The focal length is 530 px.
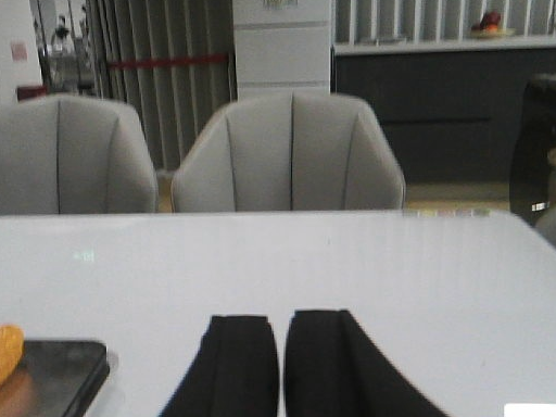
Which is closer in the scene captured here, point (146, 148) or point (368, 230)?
point (368, 230)

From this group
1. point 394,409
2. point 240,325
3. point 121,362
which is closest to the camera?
point 394,409

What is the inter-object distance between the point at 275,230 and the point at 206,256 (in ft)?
0.44

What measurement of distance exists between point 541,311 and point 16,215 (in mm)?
1062

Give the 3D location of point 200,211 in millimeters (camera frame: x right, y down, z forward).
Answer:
(-165, 6, 1129)

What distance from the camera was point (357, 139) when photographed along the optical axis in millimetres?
1109

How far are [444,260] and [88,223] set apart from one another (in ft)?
1.85

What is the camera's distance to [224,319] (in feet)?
0.37

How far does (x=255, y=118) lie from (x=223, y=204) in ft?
0.67

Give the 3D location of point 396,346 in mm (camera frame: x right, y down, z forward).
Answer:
(113, 131, 512)

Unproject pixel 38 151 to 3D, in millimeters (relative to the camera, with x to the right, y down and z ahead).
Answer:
(-539, -128, 1200)

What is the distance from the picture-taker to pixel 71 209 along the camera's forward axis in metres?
1.21

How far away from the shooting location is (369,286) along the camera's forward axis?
2.086 ft

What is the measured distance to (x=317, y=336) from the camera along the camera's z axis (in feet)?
0.35

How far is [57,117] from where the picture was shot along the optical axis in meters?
1.22

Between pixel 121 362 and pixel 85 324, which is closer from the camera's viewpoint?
pixel 121 362

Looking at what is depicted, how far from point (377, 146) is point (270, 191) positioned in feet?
0.84

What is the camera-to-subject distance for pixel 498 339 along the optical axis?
0.52m

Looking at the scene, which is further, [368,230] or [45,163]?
[45,163]

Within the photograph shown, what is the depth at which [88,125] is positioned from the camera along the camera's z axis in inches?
46.71

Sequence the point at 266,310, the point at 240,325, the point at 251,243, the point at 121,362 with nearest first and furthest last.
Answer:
the point at 240,325
the point at 121,362
the point at 266,310
the point at 251,243

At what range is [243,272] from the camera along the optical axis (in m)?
0.68

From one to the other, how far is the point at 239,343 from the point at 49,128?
1.24 metres
